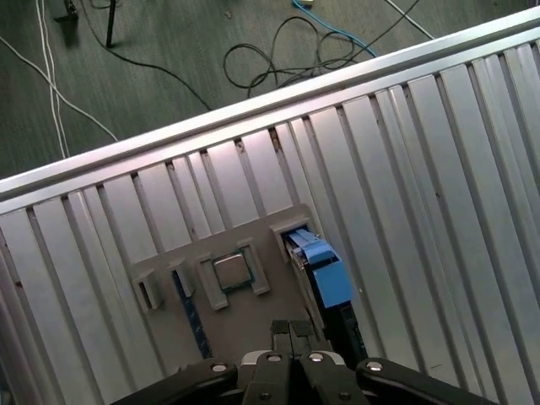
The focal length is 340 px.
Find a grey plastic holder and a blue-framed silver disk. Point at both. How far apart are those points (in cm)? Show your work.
Grey plastic holder: pixel (252, 315), depth ≈ 36.8 cm
Blue-framed silver disk: pixel (232, 271), depth ≈ 35.3 cm
Offset across the image ≈ 5.5 cm
Depth offset = 36.8 - 35.3 = 1.5 cm
Distance = √(offset across the image² + depth offset²) = √(5.5² + 1.5²) = 5.7 cm
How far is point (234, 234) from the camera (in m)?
0.365
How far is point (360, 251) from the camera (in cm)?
38.0
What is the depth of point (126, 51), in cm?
117.6
